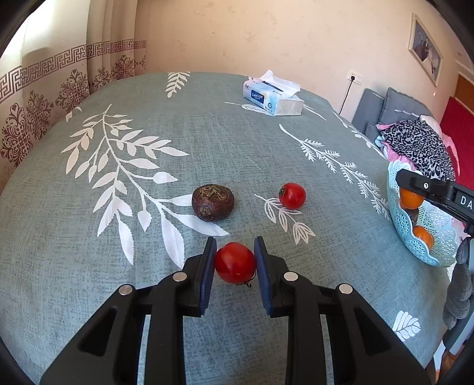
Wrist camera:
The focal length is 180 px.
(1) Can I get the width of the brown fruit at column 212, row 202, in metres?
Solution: roughly 0.039 m
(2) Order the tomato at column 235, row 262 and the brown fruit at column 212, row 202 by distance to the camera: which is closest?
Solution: the tomato
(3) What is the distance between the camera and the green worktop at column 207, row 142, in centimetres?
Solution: roughly 25.3 cm
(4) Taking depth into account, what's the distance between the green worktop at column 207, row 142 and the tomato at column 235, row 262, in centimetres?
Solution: roughly 19.5 cm
